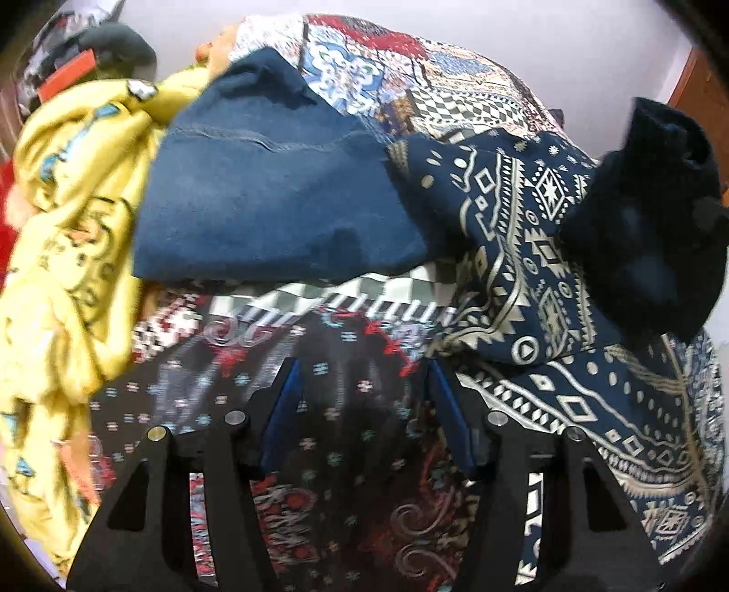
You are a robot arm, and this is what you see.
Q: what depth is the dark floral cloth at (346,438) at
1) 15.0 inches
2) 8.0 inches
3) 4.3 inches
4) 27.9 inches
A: 3)
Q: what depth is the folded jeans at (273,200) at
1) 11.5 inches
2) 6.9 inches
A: 2)
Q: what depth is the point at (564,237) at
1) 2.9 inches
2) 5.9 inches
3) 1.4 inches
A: 2)
